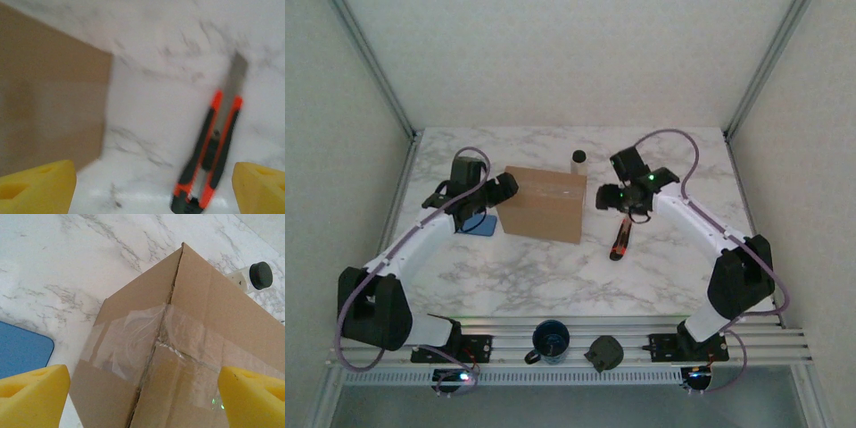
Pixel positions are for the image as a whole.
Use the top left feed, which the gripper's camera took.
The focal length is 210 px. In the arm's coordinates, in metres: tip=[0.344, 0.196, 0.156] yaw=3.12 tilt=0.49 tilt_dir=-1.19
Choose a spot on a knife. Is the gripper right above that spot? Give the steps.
Knife: pixel (213, 154)
Spot straight below the gripper: (180, 126)
Error right in the picture ≈ 0.035 m
Error up in the picture ≈ -0.025 m
Picture right, in the arm's axes = (cos(yaw), sin(yaw)) = (cos(3.12), sin(3.12)) = (-1.000, 0.022)
Picture up, in the arm's axes = (-sin(yaw), cos(yaw)) = (-0.022, -1.000)
Move = error right * picture right + error up * picture up = 0.035 * (-1.000, 0.022) + (-0.025) * (-0.022, -1.000) = (-0.034, 0.026) m
Target = tip + move = (0.344, 0.196) + (-0.034, 0.026) = (0.310, 0.222) m
Length of the move = sqrt((-0.034)^2 + 0.026^2) = 0.043 m
Lined up (within 0.02 m)? 0.043 >= 0.02, so no
